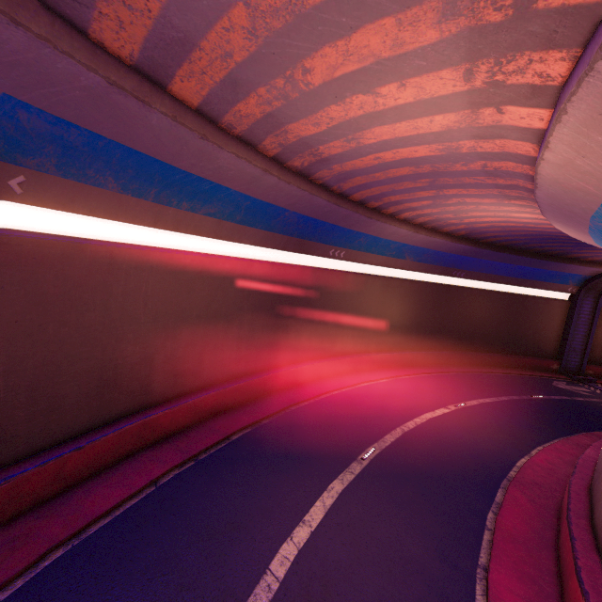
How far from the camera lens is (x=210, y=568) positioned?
7.68 meters

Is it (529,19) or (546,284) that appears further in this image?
(546,284)

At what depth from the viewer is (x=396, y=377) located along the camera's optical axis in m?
23.9

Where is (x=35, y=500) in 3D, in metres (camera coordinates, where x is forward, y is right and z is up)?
(8.53, -7.53, -5.67)

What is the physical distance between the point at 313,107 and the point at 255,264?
8.79 m

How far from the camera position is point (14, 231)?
7.69 m

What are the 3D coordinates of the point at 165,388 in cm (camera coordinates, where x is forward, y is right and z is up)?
(1262, -570, -369)

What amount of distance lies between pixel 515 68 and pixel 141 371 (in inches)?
533

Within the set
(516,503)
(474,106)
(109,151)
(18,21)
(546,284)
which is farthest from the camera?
(546,284)

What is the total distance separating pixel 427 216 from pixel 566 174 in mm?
12500

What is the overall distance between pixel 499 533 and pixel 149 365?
533 inches

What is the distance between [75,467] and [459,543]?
481 inches

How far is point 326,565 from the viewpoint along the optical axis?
26.8 feet

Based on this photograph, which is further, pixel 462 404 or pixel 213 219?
pixel 462 404

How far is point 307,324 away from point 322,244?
537 centimetres

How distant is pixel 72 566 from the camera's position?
24.0 feet

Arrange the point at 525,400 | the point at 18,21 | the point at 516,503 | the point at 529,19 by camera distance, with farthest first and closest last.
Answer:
the point at 525,400
the point at 516,503
the point at 18,21
the point at 529,19

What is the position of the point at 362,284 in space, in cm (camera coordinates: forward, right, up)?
(2306, 472, 126)

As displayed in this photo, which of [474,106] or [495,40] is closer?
[495,40]

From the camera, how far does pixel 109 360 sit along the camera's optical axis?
1038 centimetres

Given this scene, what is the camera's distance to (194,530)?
340 inches

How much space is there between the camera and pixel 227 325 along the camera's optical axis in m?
15.0

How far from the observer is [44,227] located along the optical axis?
8.39 meters
